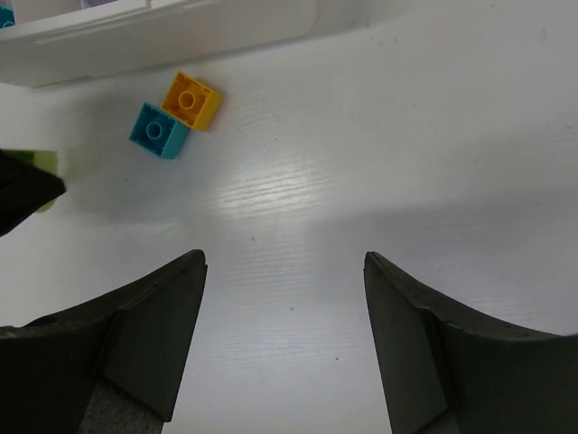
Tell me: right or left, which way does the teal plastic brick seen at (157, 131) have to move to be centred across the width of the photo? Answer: right
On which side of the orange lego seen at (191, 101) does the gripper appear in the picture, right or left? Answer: right
